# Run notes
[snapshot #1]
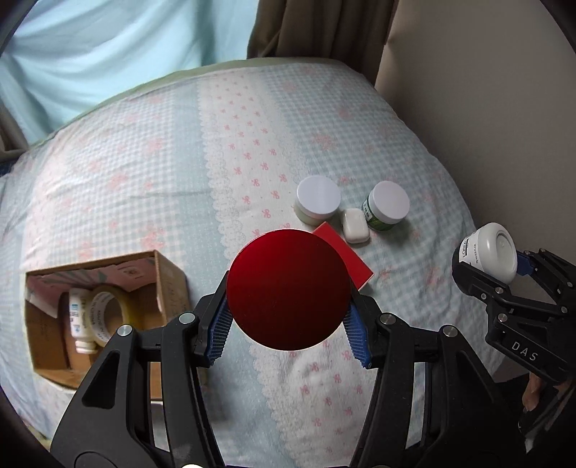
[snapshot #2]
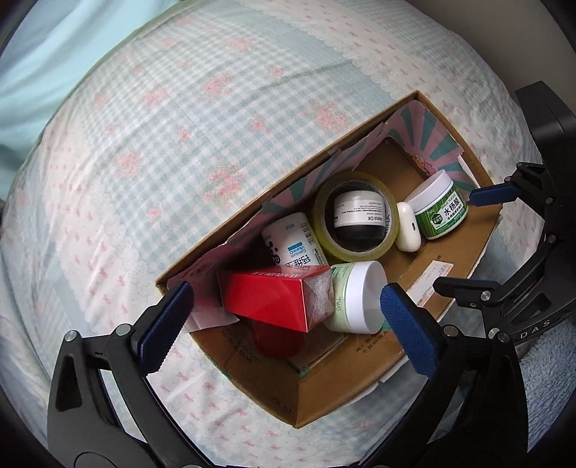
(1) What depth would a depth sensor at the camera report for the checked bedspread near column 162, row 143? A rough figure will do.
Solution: 26 centimeters.
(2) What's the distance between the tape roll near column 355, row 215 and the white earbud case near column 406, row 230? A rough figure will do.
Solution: 7 centimeters.
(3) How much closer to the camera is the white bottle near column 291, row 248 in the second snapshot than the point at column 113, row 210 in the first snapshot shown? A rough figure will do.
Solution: 12 centimeters.
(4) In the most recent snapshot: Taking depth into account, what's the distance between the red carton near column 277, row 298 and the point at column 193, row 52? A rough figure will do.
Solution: 41 centimeters.
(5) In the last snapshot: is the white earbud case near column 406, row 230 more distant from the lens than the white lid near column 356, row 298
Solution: Yes.
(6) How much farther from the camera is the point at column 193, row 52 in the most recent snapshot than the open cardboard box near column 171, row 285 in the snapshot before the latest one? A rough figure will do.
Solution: 5 centimeters.
